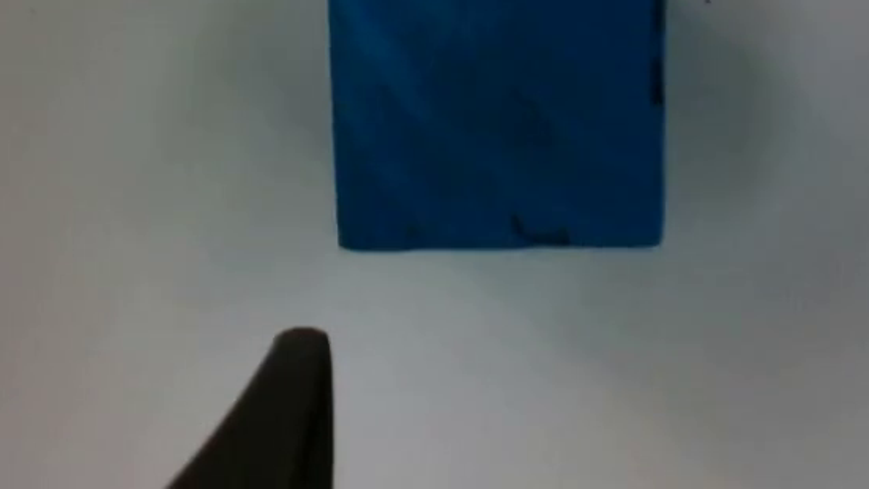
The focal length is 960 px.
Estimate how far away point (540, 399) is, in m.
0.199
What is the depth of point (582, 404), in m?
0.199
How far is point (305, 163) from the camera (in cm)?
19.5
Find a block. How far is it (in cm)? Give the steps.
Position in the image: (497, 78)
Edge pixels: (331, 82), (664, 77)
Apparent size = sqrt((664 - 331)^2 + (82 - 77)^2) = 333 px
Real size: about 5.0 cm
Depth = focal length * real size / apparent size = 960 * 5.0 / 333 = 14.4 cm
